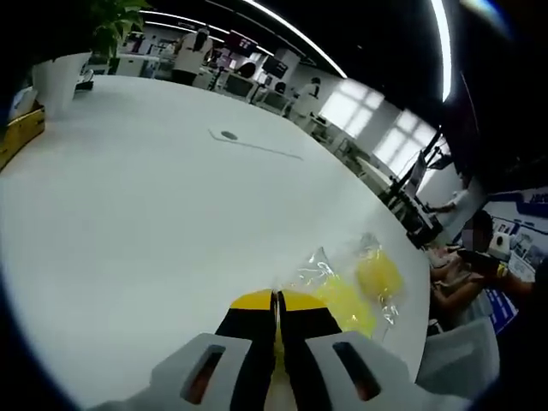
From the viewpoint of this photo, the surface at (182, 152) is 24.4 cm away.
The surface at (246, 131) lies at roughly 46.8 cm from the camera.
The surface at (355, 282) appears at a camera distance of 22.6 cm.
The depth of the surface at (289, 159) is 46.3 cm.
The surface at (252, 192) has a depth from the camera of 26.2 cm.
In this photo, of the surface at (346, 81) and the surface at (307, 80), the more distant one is the surface at (307, 80).
